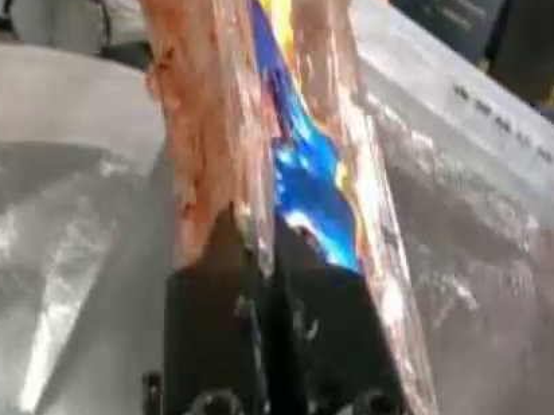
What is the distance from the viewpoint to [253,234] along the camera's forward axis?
129mm

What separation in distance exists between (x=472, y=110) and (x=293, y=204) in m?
0.178

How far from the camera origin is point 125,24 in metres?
1.728

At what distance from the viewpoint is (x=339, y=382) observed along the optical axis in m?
0.105

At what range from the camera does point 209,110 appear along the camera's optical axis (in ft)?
0.449

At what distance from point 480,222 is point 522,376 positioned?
0.052m

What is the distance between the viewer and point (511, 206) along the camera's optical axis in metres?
0.291

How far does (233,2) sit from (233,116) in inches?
0.77

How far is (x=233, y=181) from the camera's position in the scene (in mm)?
133

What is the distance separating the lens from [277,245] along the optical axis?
129 mm

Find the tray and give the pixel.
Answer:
(8, 309)

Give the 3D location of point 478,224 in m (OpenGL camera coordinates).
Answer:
(0.087, -0.006, -0.299)

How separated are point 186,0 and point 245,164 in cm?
3.1

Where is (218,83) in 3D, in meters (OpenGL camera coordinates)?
(-0.012, 0.019, -0.136)

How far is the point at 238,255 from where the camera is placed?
12.5cm
